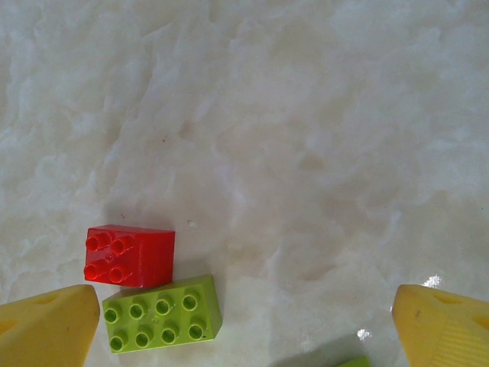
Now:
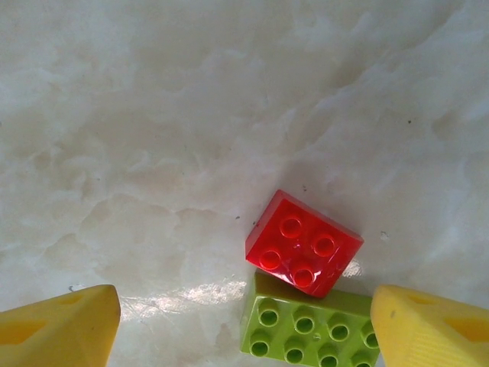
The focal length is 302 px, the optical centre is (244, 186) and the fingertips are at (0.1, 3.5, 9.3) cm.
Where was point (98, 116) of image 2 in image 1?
out of view
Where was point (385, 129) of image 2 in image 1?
[152, 153]
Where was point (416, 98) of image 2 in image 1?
[160, 124]
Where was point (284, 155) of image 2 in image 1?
[100, 201]
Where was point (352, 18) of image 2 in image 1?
[100, 103]
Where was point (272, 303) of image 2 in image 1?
[110, 304]
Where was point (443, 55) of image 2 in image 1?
[161, 92]
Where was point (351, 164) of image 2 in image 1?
[143, 186]
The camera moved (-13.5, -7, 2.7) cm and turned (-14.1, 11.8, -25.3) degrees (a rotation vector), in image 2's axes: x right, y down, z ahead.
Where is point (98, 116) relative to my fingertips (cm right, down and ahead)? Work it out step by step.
In image 1: out of view, so can't triangulate
Estimated depth ≈ 13.5 cm
Right of the camera = (x − centre x) × depth ÷ focal length = (98 − 244) × 13.5 ÷ 302 = -6.5 cm
Down from the camera = (y − centre y) × depth ÷ focal length = (116 − 186) × 13.5 ÷ 302 = -3.1 cm
Offset = (right, down, depth) − fingertips = (-6.5, -3.1, 13.5) − (0.1, 3.5, 9.3) = (-6.6, -6.6, 4.2) cm
Between the fingers? no
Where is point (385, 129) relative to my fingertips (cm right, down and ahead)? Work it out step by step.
In image 1: (152, 153)
Lens distortion: small
Without the rotation = (152, 153) rotated by (14.1, -11.8, 25.3) degrees = (115, 11)
Disparity in x = 115 − 385 = -270 px
Pixels from centre = 115 − 244 = -129 px
Depth = (focal length × move right − pixels from centre × move ahead) ÷ disparity = (302 × (-13.5) − (-129) × 2.7) ÷ (-270) = (-4077 − (-348.3)) ÷ (-270) = -3728.7 ÷ (-270) = 13.8 cm
Right of the camera = (x − centre x) × depth ÷ focal length = (385 − 244) × 13.8 ÷ 302 = 6.4 cm
Down from the camera = (y − centre y) × depth ÷ focal length = (129 − 186) × 13.8 ÷ 302 = -2.6 cm
Offset = (right, down, depth) − fingertips = (6.4, -2.6, 13.8) − (0.1, 3.5, 9.3) = (6.3, -6.1, 4.5) cm
Between the fingers? no
